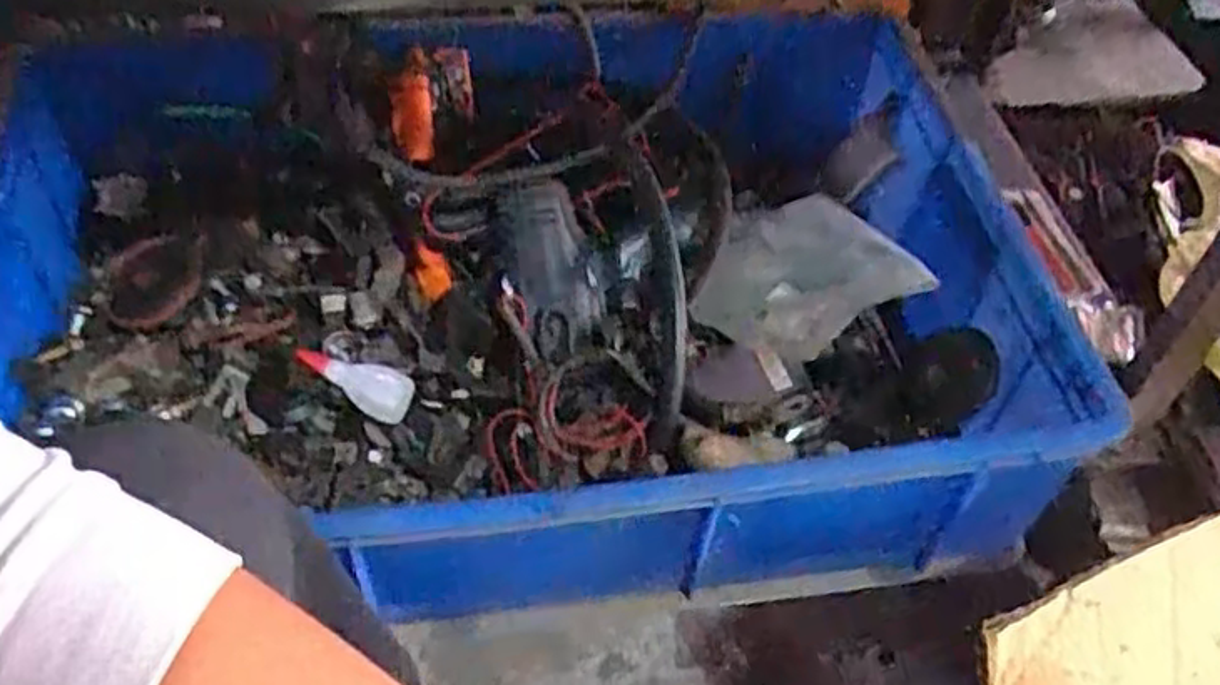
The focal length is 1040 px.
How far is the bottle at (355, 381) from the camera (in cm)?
74.0
